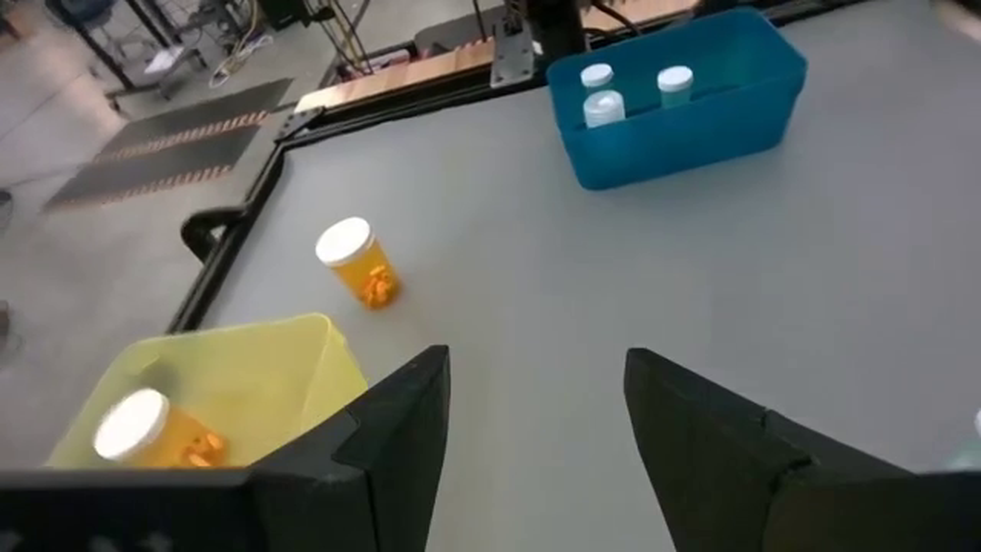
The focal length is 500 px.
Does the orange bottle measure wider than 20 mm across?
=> yes
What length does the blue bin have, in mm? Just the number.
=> 209
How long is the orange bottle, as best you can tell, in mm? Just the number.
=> 78
